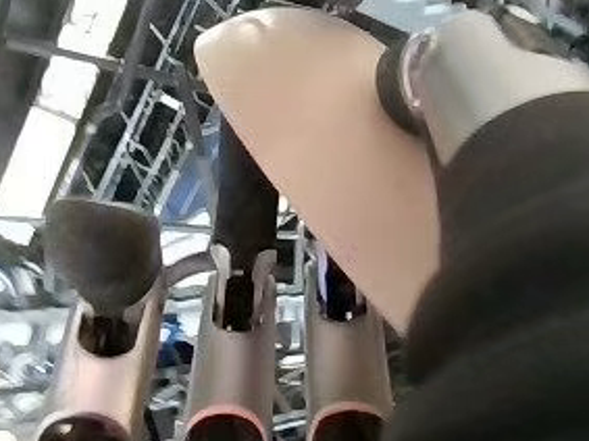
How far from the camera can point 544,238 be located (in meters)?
0.053

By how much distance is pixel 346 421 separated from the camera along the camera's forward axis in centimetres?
11.4

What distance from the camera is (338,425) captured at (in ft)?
0.374

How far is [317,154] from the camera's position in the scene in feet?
0.346

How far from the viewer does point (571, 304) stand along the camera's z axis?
51 mm

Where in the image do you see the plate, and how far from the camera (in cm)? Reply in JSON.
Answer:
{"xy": [304, 144], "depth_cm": 10.6}
